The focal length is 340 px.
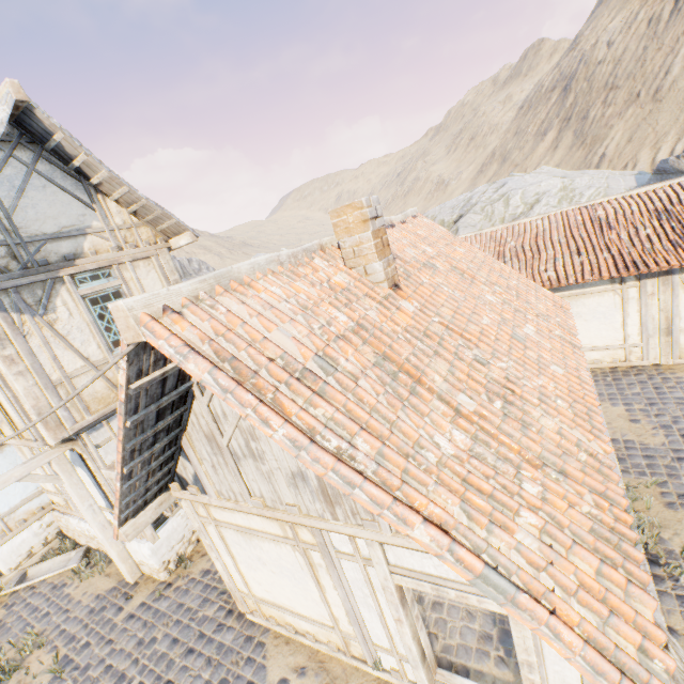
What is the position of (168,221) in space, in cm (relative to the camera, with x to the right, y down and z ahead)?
(-426, -295, 838)

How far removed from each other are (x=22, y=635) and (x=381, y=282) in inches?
430

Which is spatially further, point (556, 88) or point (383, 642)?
point (556, 88)

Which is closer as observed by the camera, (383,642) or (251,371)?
(251,371)

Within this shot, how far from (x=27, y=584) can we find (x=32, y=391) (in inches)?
250

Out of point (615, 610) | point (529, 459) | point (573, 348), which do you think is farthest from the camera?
point (573, 348)

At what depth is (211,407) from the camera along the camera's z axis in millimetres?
4047

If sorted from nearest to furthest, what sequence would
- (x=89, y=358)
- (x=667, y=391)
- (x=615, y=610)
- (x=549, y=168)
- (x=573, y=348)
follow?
(x=615, y=610), (x=573, y=348), (x=89, y=358), (x=667, y=391), (x=549, y=168)

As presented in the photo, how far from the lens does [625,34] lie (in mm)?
42250

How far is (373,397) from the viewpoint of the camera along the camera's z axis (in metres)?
2.85

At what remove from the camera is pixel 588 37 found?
5291cm

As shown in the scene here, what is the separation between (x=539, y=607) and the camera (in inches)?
80.7

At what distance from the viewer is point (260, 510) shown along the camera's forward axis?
14.4 ft

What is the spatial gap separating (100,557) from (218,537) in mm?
6104

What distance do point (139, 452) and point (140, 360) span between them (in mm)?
1606

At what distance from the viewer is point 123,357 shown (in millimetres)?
2730

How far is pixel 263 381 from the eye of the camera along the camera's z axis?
252 centimetres

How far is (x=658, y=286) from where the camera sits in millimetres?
9000

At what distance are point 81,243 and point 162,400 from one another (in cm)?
583

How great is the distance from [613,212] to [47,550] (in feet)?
64.4

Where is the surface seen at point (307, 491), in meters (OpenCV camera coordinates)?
(-0.39, 1.68, 3.86)

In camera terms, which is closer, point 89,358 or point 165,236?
point 89,358

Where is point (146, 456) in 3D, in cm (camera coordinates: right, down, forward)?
(-231, 136, 405)
